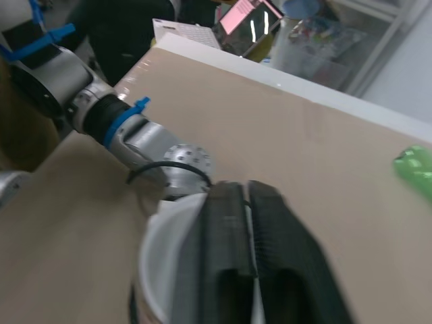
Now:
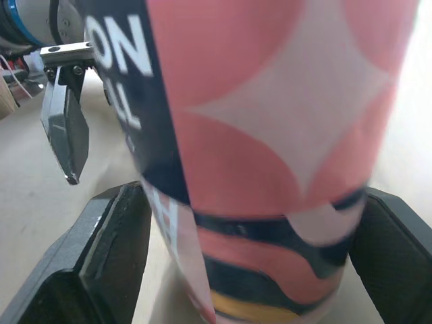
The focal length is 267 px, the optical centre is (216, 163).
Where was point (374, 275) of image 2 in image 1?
out of view
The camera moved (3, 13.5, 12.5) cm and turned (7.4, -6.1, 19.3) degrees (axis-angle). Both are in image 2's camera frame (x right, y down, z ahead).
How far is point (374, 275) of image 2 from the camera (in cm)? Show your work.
In image 1: out of view, so can't triangulate
Depth ≈ 7.2 cm
